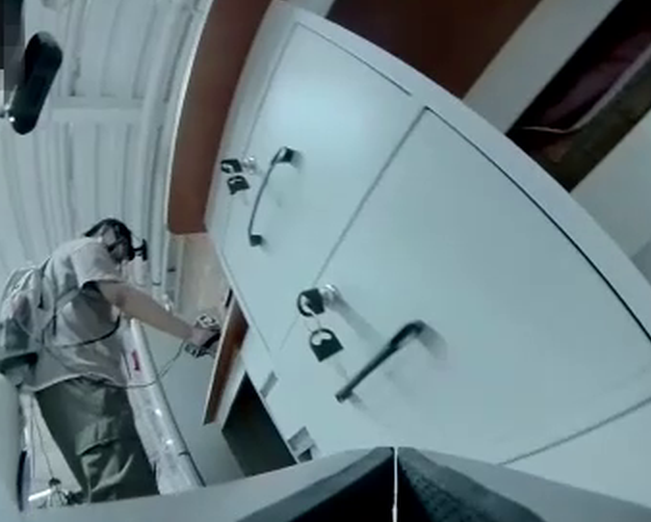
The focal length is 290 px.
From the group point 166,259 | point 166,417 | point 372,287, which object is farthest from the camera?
point 166,259

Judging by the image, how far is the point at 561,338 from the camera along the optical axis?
98 mm

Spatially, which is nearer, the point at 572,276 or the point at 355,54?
the point at 572,276

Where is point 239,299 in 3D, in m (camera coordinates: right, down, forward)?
(-0.115, 0.049, 0.392)

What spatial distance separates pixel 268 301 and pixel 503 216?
256mm

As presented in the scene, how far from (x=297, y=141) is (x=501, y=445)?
0.882ft

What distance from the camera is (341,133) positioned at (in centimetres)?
20.4

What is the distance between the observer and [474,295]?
134 mm

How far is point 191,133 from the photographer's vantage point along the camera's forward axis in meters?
0.363

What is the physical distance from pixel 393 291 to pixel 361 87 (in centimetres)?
13.8

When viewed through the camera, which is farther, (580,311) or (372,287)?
(372,287)

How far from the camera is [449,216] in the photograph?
0.142 meters

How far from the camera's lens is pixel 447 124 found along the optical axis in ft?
0.453

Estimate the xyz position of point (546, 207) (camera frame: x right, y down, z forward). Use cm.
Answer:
(9.2, -2.6, 10.2)

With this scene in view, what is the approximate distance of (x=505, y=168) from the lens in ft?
0.379

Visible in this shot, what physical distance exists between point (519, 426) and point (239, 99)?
41.0 cm

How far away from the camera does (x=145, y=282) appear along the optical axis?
112.59 inches

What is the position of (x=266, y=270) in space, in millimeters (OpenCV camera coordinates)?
(-62, 10, 315)

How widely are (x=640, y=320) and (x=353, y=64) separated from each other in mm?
224

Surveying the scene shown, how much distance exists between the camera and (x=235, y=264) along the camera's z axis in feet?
1.266

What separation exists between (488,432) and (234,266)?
13.77 inches

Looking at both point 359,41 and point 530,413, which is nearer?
point 530,413

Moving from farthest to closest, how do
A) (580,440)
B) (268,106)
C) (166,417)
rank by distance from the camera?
(166,417), (268,106), (580,440)
